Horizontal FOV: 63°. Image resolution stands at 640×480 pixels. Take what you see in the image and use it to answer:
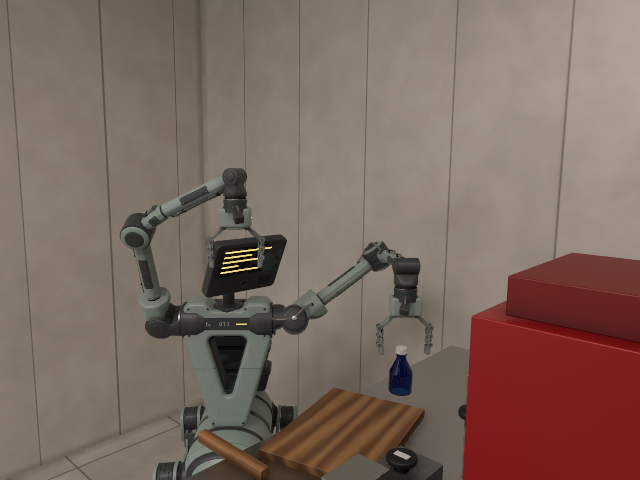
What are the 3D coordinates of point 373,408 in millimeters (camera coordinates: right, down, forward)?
(135, 427, 1310)

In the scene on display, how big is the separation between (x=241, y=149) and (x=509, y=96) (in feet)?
5.005

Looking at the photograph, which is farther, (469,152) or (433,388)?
(469,152)

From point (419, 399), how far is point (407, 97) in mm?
1256

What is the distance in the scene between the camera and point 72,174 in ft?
8.492

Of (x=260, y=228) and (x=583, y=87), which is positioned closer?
(x=583, y=87)

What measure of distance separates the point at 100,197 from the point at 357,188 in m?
1.362

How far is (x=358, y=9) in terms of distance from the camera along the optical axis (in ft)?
7.402

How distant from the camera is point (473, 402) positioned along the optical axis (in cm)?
64.2

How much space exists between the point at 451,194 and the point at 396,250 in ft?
1.172

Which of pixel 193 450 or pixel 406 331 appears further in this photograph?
pixel 406 331

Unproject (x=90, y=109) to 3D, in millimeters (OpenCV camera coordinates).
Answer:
(-1161, -660, 2619)

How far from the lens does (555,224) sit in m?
1.786

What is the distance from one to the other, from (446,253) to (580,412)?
1550mm

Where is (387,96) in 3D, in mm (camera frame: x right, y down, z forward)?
(287, -610, 2199)

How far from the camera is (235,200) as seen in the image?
53.30 inches

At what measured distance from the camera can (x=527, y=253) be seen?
1862 mm

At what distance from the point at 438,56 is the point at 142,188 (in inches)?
68.25

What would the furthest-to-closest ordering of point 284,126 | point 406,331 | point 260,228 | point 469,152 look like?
point 260,228
point 284,126
point 406,331
point 469,152

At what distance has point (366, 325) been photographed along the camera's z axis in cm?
240.4

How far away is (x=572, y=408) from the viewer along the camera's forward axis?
1.843 ft

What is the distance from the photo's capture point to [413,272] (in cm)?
139.2

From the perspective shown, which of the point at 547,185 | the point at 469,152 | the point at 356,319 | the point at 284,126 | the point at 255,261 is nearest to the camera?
the point at 255,261
